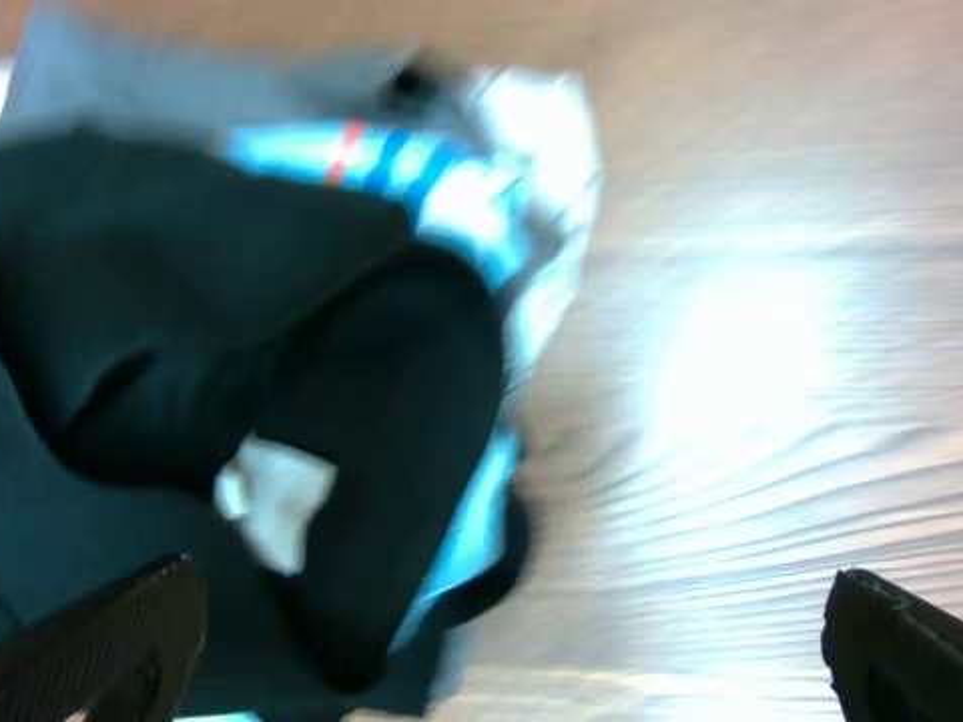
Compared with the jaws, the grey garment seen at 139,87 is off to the left.
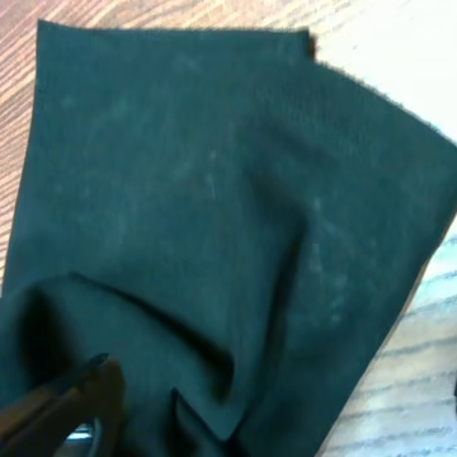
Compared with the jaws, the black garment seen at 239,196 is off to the left.
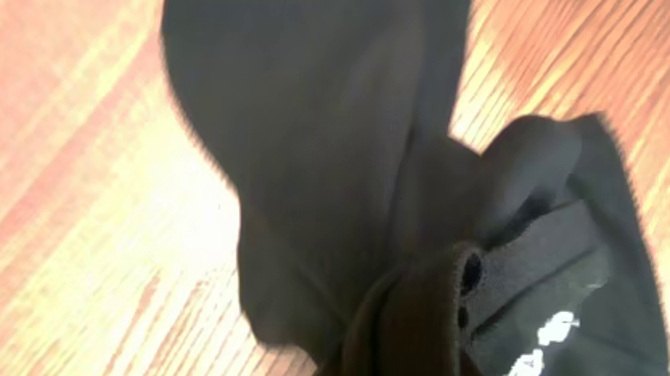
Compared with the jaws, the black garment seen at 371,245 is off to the left.
